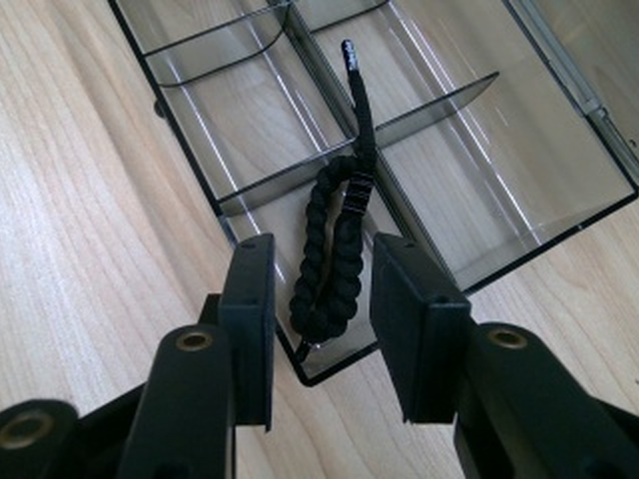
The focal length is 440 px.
<question>What's the as-the-crow-flies distance from the point at (x=456, y=146) to the box located at (x=194, y=128)? Report lengths in mm. Return JSON.</question>
<answer>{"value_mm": 111}</answer>
<question>What's the as-the-crow-flies distance from the point at (x=616, y=218) to the point at (x=372, y=174)? Report lengths in mm. Return JSON.</question>
<answer>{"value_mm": 116}</answer>
<question>What's the as-the-crow-flies distance from the point at (x=68, y=142) to the point at (x=282, y=220)? Report lengths in mm. Return JSON.</question>
<answer>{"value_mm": 89}</answer>
